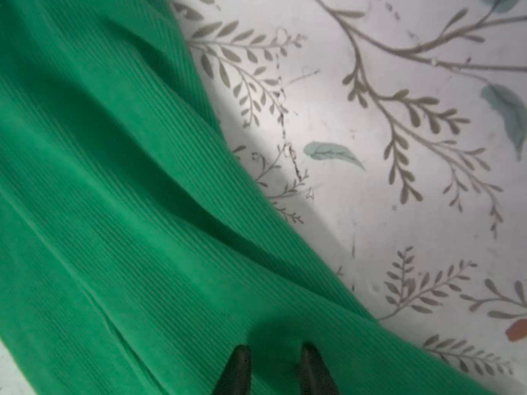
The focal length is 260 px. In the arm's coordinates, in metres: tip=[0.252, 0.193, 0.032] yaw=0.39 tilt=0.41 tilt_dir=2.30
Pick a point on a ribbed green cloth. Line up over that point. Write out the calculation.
Ribbed green cloth: pixel (123, 254)
Where the gripper would land: (276, 346)
Offset right in the picture ~ -0.063 m
Offset up in the picture ~ 0.034 m
Picture right, in the arm's axes = (cos(yaw), sin(yaw)) = (cos(0.39), sin(0.39)) = (0.925, 0.380)
Picture up, in the arm's axes = (-sin(yaw), cos(yaw)) = (-0.380, 0.925)
Move = offset right * picture right + offset up * picture up = -0.063 * (0.925, 0.380) + 0.034 * (-0.380, 0.925) = (-0.071, 0.008) m
Target = tip + move = (0.252, 0.193) + (-0.071, 0.008) = (0.181, 0.201) m
Distance to move = sqrt((-0.071)**2 + 0.008**2) = 0.071 m
Lined up before the move (within 0.02 m)? 0.071 >= 0.02, so no
